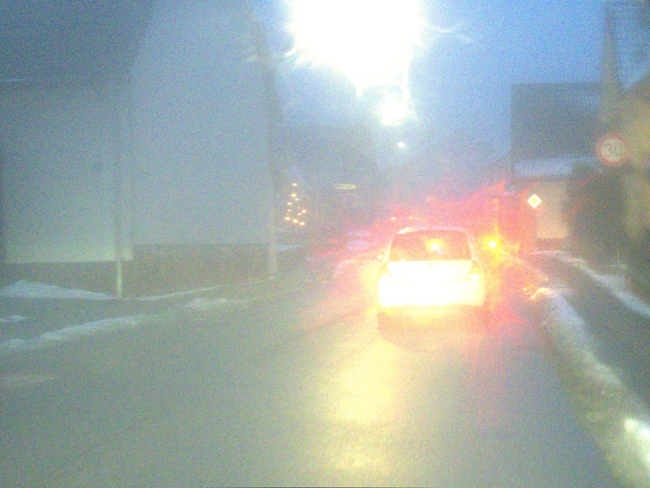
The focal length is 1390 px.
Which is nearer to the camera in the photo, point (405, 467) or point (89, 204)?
point (405, 467)

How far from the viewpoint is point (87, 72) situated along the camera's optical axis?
90.8ft

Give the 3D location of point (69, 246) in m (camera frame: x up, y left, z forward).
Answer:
(-0.04, 5.20, 28.33)

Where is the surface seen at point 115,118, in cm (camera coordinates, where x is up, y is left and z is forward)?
(250, 420, 2797)

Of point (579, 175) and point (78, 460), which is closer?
point (78, 460)

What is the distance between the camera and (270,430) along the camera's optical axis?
988 cm

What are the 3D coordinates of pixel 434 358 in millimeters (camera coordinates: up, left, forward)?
(-1559, -1501, 19200)

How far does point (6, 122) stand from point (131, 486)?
21.9m

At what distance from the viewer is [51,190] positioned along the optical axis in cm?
2844

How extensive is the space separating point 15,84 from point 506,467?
2147 centimetres

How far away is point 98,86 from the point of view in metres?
28.1

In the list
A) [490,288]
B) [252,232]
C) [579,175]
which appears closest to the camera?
[490,288]

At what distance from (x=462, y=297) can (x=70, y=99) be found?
1213 cm

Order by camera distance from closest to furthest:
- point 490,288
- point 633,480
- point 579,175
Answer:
point 633,480, point 490,288, point 579,175

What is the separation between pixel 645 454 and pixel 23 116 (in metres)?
22.4

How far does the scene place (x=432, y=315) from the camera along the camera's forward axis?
19169 millimetres

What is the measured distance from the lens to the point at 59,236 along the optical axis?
93.3 ft

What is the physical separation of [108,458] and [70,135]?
19985 mm

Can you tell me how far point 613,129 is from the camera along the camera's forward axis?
25.2m

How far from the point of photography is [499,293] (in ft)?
63.3

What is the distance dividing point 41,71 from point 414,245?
11.8 meters

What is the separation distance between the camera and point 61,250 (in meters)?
28.4

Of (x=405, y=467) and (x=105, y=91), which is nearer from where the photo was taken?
(x=405, y=467)
